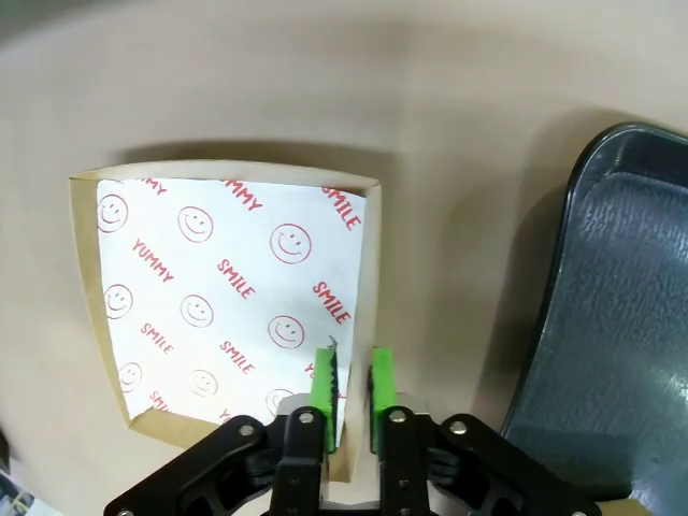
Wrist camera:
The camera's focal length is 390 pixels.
farther-by the surface at [445, 253] vs the surface at [556, 487] (cm): 7.9
the surface at [291, 240] observed depth (cm): 14.8
shallower of the surface at [428, 355] and the surface at [550, 122]: surface at [550, 122]
the surface at [663, 317] depth (cm): 14.0
distance between the surface at [556, 487] and the surface at [445, 253] (cm): 9.7
the surface at [291, 240] to the surface at [550, 122] straight line (cm): 10.8
